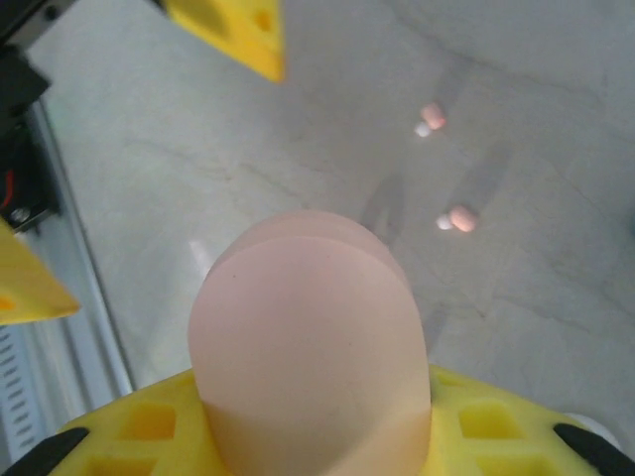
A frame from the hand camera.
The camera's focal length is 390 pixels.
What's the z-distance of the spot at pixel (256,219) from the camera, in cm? Maybe 34 centimeters.
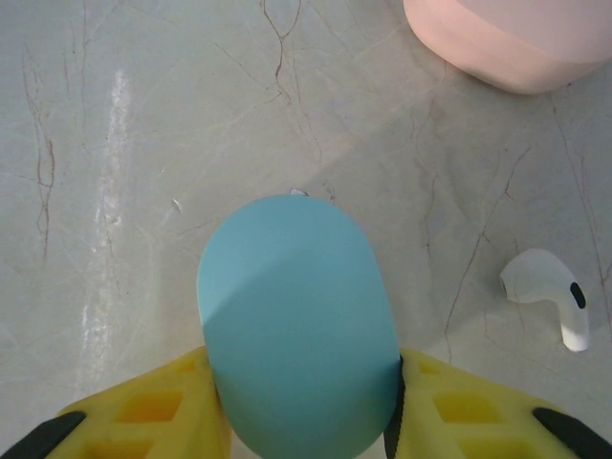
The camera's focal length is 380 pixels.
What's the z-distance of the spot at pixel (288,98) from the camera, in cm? Maybe 11 centimeters.
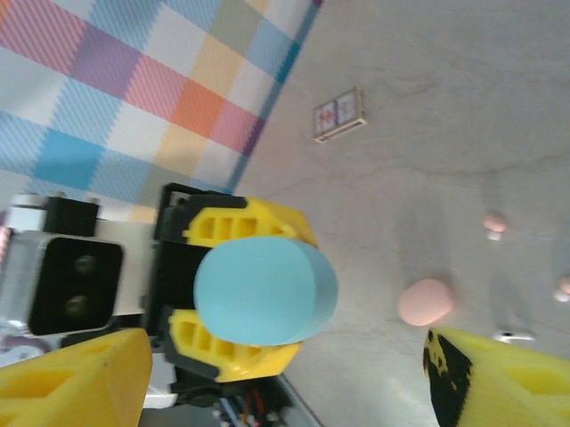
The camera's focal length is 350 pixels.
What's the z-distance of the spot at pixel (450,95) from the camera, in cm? Maybe 44 centimeters.
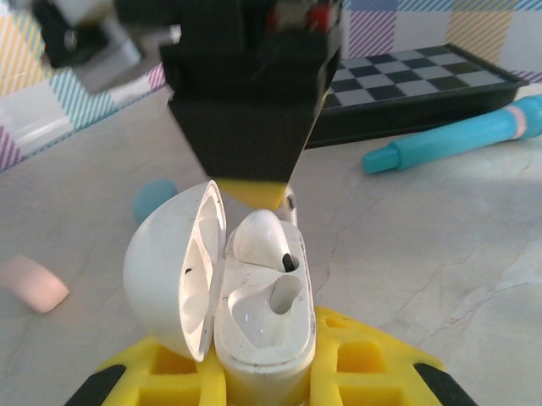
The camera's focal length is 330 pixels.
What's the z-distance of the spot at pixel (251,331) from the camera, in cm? Maybe 6 centimeters.
